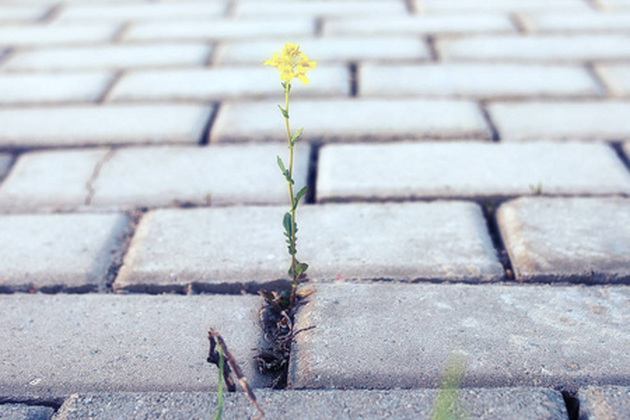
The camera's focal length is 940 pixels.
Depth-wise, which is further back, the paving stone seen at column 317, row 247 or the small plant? The paving stone, it's more distant.
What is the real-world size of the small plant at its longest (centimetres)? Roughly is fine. About 13 cm.
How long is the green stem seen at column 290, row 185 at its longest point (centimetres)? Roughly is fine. around 11 cm
